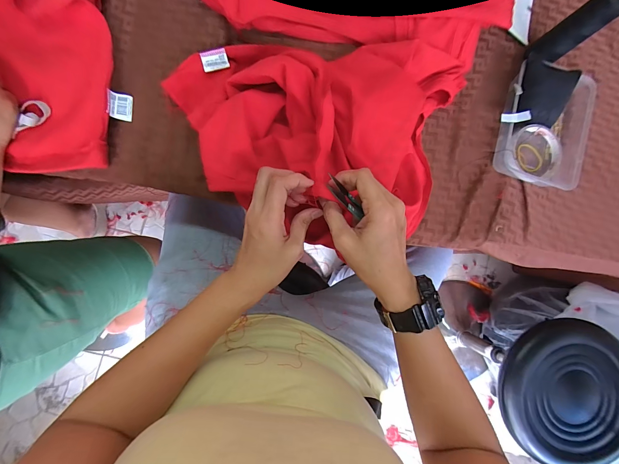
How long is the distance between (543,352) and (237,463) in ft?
2.329

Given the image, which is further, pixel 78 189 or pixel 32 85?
pixel 78 189

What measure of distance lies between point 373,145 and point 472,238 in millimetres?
216

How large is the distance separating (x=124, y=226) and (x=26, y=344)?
63.0cm

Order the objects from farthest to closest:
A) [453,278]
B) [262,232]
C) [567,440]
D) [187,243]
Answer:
1. [453,278]
2. [567,440]
3. [187,243]
4. [262,232]

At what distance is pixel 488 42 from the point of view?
43.4 centimetres

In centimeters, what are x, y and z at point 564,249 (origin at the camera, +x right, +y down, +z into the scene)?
(39.6, 2.7, 43.5)

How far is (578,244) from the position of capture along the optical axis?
0.436 meters

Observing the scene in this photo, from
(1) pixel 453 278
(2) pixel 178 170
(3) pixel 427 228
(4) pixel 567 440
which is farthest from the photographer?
(1) pixel 453 278

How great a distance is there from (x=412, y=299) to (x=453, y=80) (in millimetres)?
312

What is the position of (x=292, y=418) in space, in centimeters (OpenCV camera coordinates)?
(-1.6, 17.3, 25.9)

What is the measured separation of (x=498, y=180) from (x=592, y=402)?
1.985 feet

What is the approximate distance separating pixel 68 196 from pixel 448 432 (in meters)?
0.677

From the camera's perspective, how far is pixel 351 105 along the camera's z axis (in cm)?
35.6

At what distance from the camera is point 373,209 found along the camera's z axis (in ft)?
0.868

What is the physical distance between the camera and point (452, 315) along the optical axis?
1036 mm

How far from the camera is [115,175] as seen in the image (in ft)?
1.201

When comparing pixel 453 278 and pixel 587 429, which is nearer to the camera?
pixel 587 429

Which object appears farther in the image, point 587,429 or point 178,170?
point 587,429

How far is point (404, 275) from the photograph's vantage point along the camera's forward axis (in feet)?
0.936

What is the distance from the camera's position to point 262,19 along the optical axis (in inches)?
15.17

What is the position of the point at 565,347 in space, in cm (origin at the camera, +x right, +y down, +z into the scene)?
(56.7, 25.6, 62.0)

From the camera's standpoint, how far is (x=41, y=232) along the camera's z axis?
985mm
